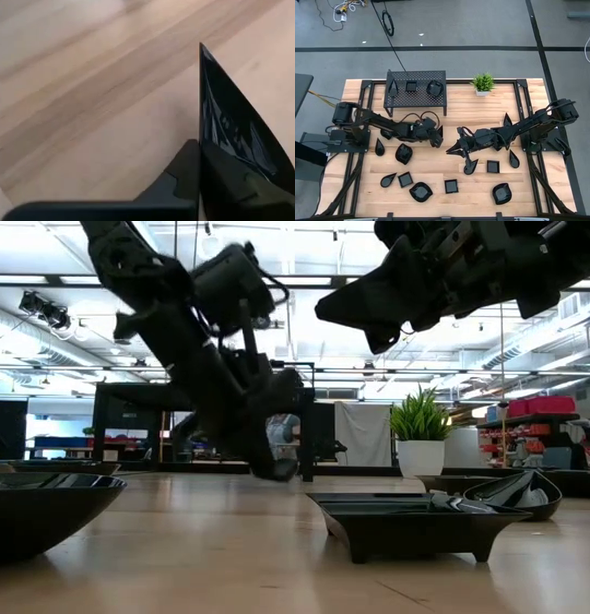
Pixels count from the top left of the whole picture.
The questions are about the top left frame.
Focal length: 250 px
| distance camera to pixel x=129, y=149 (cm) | 12.5 |
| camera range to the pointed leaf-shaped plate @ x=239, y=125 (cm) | 11.5 |
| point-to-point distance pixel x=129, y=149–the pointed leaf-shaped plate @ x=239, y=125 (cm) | 5.4 |
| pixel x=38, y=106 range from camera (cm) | 12.9 |
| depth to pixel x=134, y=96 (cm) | 13.5 |
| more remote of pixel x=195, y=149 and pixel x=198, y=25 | pixel x=198, y=25 |
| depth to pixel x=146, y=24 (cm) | 15.1 |
